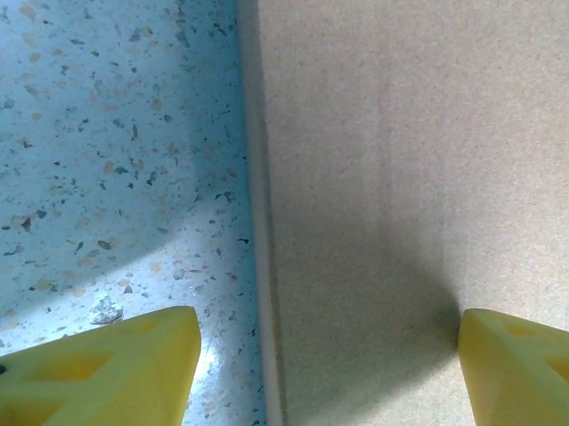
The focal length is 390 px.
[request] Find the gripper-frame vertical offset from the pointing axis to the paper box @ column 455, row 144.
[reply] 0.041 m up
[request] Measure the sideways offset of the paper box @ column 455, row 144 from the jaws.
[reply] 0.028 m right
[request] fingertips to the paper box @ column 455, row 144, forward component along the approach axis only?
[reply] about 0.016 m
